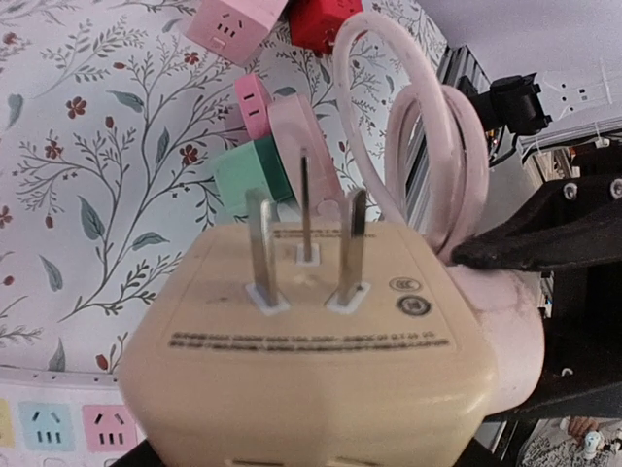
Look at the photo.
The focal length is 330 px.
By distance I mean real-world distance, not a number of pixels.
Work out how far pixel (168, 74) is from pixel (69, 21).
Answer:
4.0 inches
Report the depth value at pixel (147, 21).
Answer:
8.7 inches
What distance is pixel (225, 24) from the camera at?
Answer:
8.8 inches
